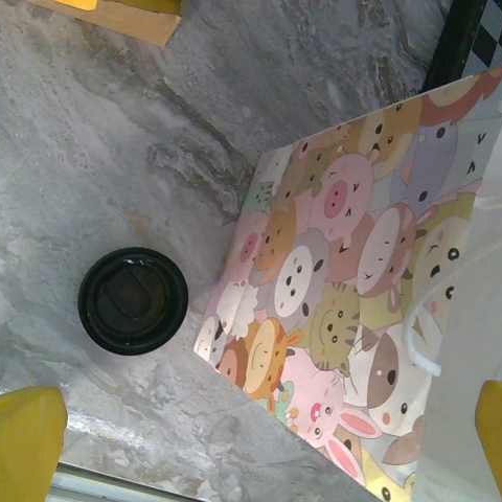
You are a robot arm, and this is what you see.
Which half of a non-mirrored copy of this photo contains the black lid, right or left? Left
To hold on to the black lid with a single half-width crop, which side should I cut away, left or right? Right
